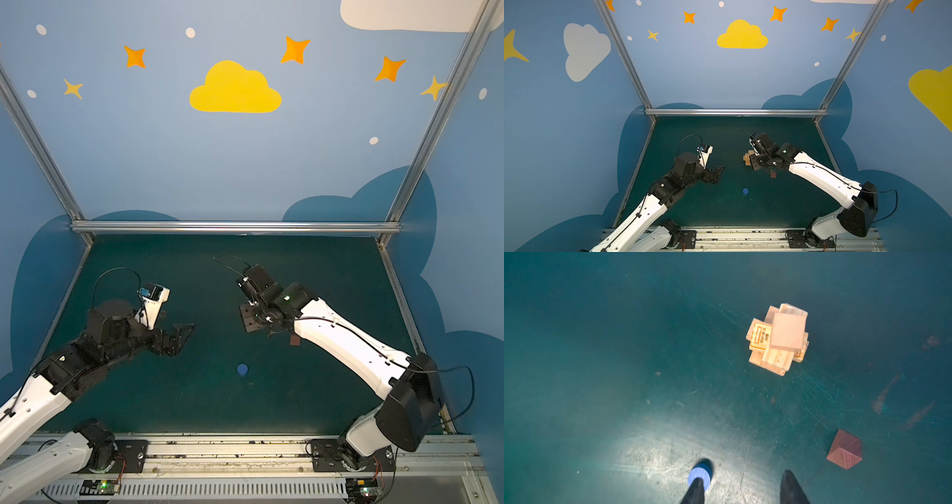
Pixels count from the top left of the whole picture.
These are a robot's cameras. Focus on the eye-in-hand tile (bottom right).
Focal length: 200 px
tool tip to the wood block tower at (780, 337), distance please Roughly 12.9 cm.
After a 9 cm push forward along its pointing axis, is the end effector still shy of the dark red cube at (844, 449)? Yes.
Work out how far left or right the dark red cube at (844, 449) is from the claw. Right 13.8 cm.
